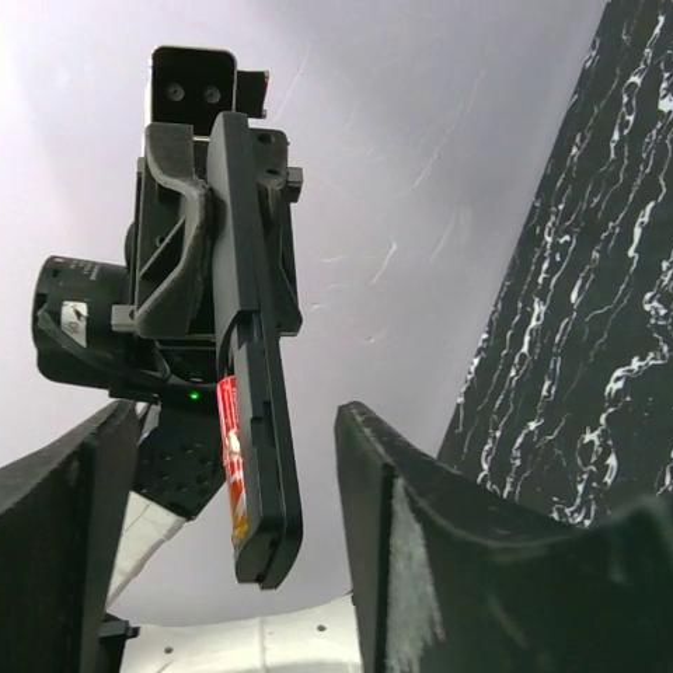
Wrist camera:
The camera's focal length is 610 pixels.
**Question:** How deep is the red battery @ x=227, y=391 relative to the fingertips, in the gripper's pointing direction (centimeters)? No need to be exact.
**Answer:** 1 centimetre

